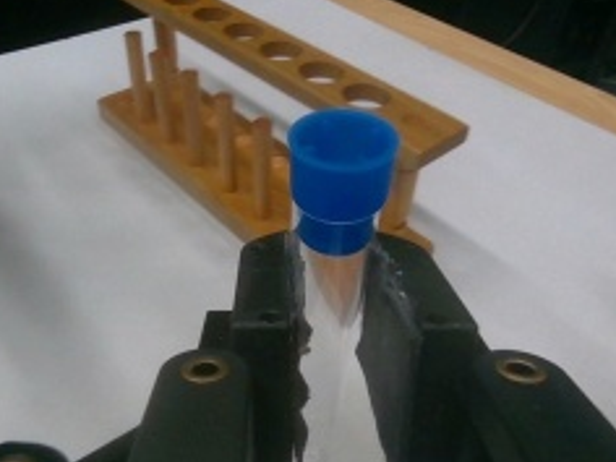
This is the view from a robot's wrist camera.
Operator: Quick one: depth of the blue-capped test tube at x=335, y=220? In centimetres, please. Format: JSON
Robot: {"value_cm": 7.2}
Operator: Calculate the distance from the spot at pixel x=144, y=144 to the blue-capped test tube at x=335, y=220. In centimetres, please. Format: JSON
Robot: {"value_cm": 30.8}
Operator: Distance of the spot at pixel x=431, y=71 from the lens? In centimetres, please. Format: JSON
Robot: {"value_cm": 47.9}
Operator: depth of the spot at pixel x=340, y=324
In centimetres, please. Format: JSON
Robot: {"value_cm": 9.0}
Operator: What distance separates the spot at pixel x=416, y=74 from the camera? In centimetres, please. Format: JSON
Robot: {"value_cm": 47.3}
